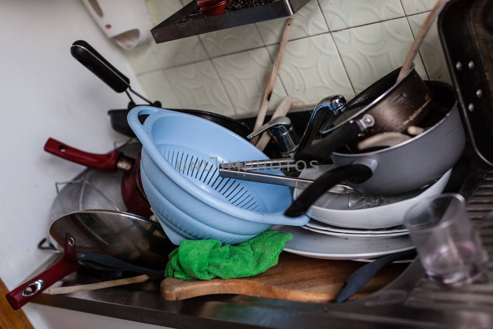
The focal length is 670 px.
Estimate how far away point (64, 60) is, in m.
1.405
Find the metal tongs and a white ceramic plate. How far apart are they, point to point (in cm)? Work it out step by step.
Metal tongs: at (266, 177), depth ≈ 103.1 cm
White ceramic plate: at (371, 214), depth ≈ 96.5 cm
Offset in the image plane ≈ 15.9 cm
Depth offset = 103.1 − 96.5 = 6.6 cm
Distance = √(offset in the image plane² + depth offset²) = √(15.9² + 6.6²) = 17.2 cm
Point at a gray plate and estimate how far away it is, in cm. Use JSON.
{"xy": [340, 245], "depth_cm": 101.4}
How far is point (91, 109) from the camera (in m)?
1.461
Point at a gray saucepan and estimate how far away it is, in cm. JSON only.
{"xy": [396, 158], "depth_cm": 92.0}
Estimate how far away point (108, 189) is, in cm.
131.9
